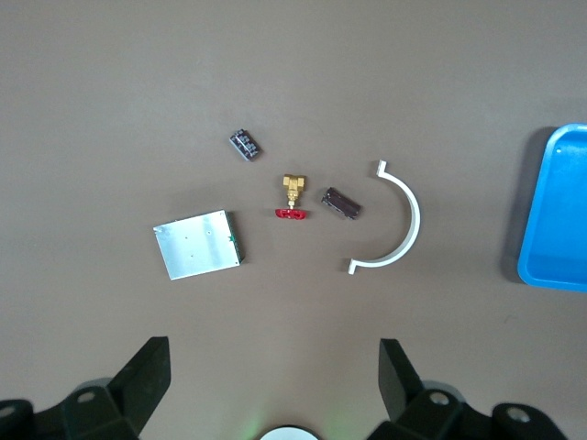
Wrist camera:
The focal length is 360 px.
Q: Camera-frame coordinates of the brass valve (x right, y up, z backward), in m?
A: (-0.007, 0.068, -0.587)
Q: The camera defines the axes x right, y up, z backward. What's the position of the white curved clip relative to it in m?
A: (0.178, -0.044, -0.597)
